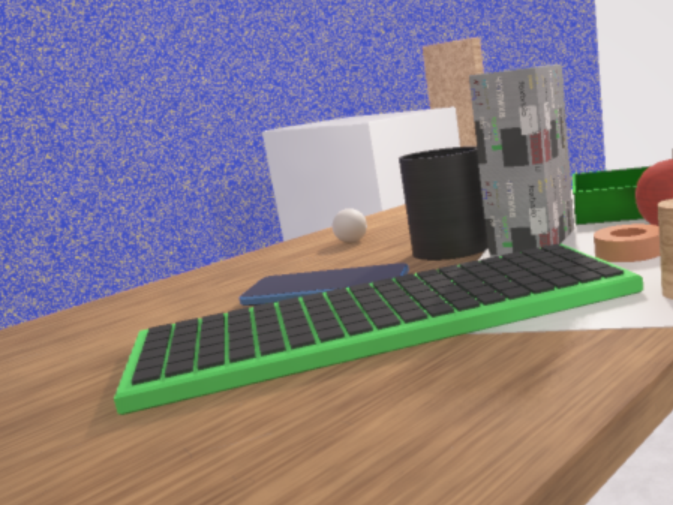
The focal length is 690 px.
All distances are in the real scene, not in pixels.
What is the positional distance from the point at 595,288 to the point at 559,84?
0.876ft

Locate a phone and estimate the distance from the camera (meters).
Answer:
(317, 282), 0.634 meters

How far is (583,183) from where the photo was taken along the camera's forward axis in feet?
2.71

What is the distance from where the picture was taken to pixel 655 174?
1.995 feet

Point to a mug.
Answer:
[444,203]

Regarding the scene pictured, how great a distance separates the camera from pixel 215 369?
0.44m

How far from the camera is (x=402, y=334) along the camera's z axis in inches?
17.81

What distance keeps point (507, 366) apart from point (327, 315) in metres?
0.15

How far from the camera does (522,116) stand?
600 mm

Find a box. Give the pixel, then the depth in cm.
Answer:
(523, 158), 60.9 cm

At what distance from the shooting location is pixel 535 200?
24.14 inches

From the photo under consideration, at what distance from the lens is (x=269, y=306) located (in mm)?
550

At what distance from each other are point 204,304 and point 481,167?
283 mm

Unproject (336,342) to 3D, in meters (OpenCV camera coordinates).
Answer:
(0.001, 0.058, 0.451)

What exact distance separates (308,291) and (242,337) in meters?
0.13

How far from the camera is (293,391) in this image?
16.69 inches

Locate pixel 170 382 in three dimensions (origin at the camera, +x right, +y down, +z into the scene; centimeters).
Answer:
(-9.8, 7.9, 43.8)
